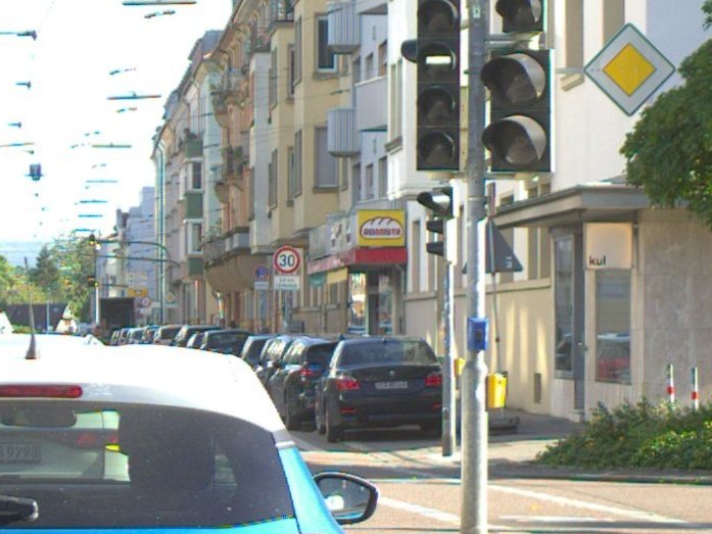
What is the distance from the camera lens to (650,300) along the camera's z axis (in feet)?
167

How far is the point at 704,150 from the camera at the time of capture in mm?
40120

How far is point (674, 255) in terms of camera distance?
47.1 meters

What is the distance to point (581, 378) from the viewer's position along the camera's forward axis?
183ft

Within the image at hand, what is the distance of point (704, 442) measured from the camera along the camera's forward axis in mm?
38455

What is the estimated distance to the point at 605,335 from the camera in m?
53.0

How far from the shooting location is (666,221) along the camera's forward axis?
156ft
